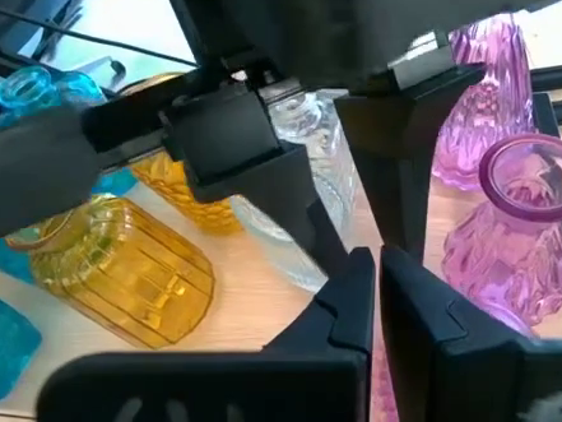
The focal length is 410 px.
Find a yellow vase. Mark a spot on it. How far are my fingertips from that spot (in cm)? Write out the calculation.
Where the fingertips would meet: at (373, 263), depth ≈ 10.9 cm
Yellow vase: at (115, 263), depth ≈ 19.6 cm
Ahead = object depth − fingertip depth = 19.6 − 10.9 = 8.7 cm
Right of the fingertips ≈ -11.5 cm
Down from the fingertips ≈ 1.5 cm
Distance = √(ahead² + right² + down²) = √(8.7² + (-11.5)² + 1.5²) = 14.5 cm
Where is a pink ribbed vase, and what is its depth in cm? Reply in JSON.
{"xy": [492, 114], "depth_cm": 22.6}
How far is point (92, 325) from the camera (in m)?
0.269
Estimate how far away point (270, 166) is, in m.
0.108
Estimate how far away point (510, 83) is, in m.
0.215
